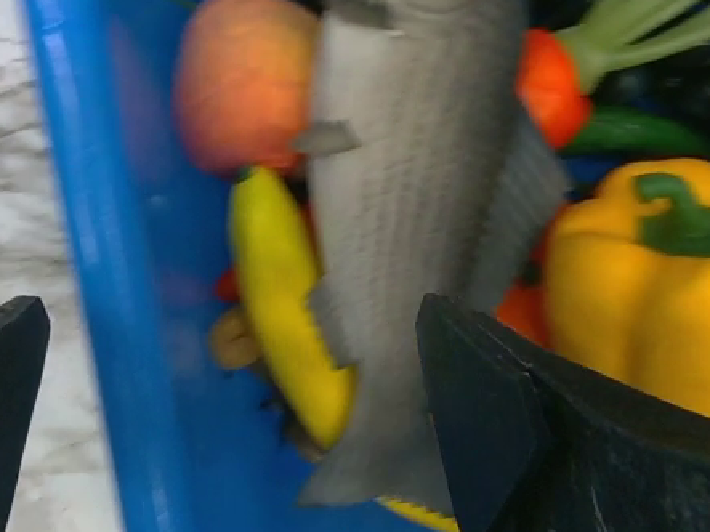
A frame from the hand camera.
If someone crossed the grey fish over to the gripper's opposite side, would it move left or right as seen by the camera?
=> Left.
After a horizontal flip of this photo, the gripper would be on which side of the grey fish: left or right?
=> Right.
